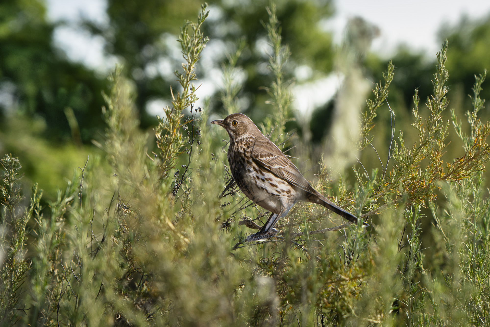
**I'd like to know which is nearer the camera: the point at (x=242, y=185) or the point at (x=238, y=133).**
the point at (x=242, y=185)

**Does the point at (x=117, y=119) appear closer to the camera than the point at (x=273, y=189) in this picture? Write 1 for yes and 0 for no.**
1

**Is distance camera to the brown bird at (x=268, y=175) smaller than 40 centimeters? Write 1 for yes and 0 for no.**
0

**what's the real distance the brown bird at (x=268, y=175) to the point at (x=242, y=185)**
7.5 centimeters

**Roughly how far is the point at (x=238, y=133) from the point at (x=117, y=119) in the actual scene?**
25.6 centimeters

